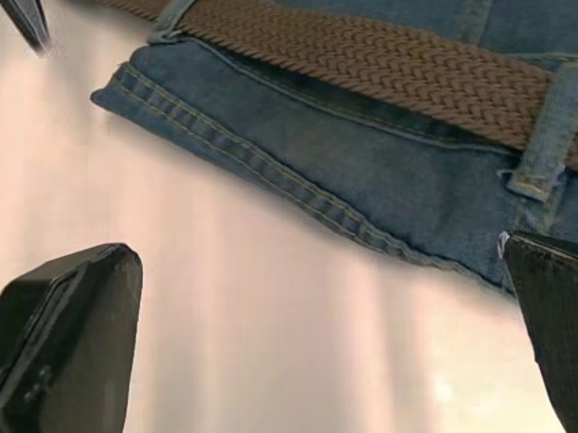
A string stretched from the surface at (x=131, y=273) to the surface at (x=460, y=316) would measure 14.0 cm.
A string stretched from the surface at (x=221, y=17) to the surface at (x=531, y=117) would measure 13.9 cm.
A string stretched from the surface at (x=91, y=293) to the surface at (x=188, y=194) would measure 17.5 cm.
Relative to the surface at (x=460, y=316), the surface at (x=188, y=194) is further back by 5.0 cm.
